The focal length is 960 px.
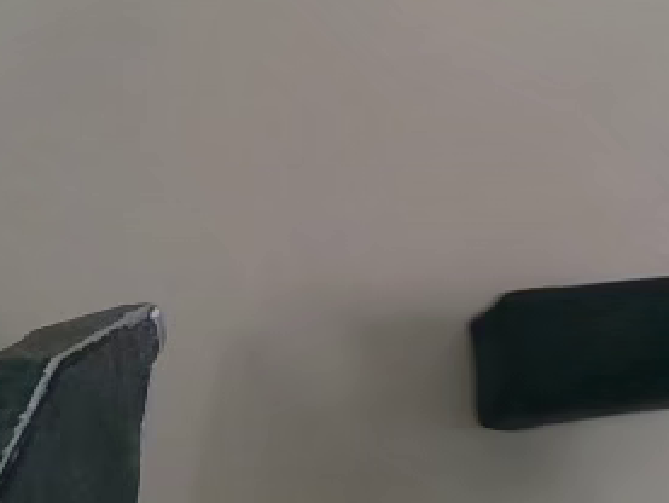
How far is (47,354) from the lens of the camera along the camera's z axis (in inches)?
3.05

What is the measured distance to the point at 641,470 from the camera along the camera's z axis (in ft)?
0.378

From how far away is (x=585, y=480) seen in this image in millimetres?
115

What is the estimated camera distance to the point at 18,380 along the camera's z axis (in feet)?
0.242

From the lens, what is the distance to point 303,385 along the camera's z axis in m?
0.119

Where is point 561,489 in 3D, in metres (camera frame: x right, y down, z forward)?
(0.028, 0.029, 0.114)

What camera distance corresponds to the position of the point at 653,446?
0.116 m

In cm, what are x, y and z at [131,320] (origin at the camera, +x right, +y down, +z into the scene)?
(-1.9, 0.7, 9.4)

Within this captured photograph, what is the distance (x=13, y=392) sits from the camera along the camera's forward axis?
2.85 inches

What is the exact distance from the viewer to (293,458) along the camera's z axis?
0.374 ft

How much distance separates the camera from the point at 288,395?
118 mm
